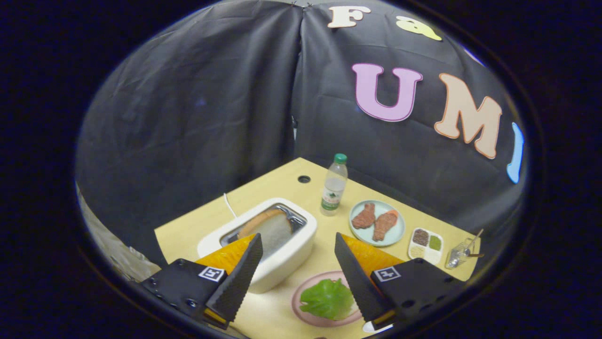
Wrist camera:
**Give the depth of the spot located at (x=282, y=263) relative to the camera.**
0.20 m

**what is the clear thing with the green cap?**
bottle

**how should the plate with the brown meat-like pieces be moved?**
keep it level, lift by the rim

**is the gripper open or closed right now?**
it's open

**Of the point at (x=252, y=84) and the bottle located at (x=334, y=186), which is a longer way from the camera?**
the point at (x=252, y=84)

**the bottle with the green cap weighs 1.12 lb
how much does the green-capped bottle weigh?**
the green-capped bottle weighs 1.12 lb.

